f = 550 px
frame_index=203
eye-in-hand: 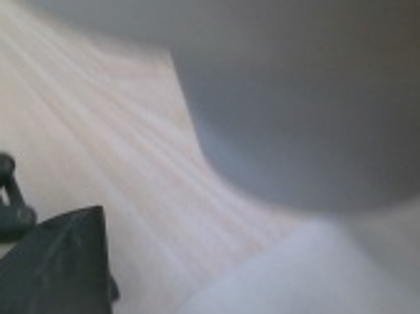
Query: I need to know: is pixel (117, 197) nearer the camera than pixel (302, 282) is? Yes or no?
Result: No
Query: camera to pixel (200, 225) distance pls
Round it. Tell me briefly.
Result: 0.25 m.
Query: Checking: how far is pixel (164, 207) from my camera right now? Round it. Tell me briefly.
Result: It's roughly 0.27 m from the lens.
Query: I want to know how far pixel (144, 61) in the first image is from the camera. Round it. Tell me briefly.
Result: 0.36 m from the camera.
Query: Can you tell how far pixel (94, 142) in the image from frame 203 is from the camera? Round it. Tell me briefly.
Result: About 0.31 m from the camera.
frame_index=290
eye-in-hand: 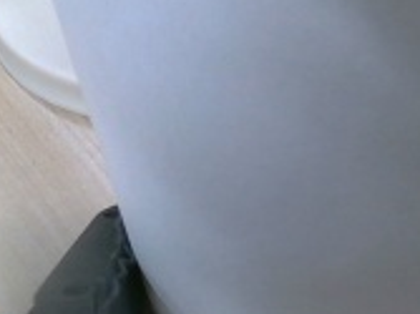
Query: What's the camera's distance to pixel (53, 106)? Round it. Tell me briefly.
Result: It's 0.14 m away.
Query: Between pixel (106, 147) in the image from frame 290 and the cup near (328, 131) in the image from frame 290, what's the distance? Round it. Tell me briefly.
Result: 0.03 m
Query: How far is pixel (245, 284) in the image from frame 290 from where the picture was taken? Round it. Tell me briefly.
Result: It's about 0.06 m away.
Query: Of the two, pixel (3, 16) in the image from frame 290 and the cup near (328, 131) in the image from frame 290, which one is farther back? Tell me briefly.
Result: Pixel (3, 16) in the image from frame 290, I'd say.
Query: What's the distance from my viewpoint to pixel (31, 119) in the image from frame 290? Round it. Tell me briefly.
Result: It's 0.14 m away.
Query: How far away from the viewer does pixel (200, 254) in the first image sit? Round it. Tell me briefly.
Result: The depth is 0.24 m.
